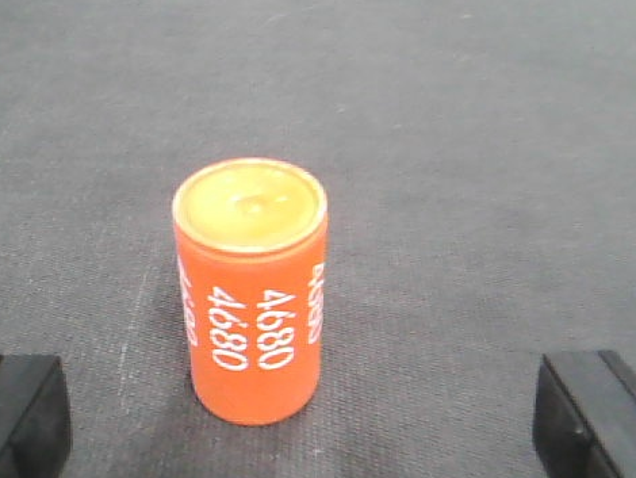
1. Compared with pixel (321, 199), is pixel (104, 25) closer to the camera? True or false?
false
2. pixel (298, 408) further than 0.29 m from cam
True or false?
false
3. Estimate the depth separation of pixel (372, 446) relative to pixel (18, 477). Use m.
0.134 m
4. Please compute the straight-line distance between pixel (104, 25) and pixel (298, 408). Use m.
0.344 m
5. Checking: how far is pixel (523, 106) from my camera right now, in m?
0.425 m
6. How far away from the viewer does pixel (621, 171) sit, in m?
0.376 m
7. Straight-line distance, pixel (621, 171) to pixel (523, 106), in m?
0.077 m
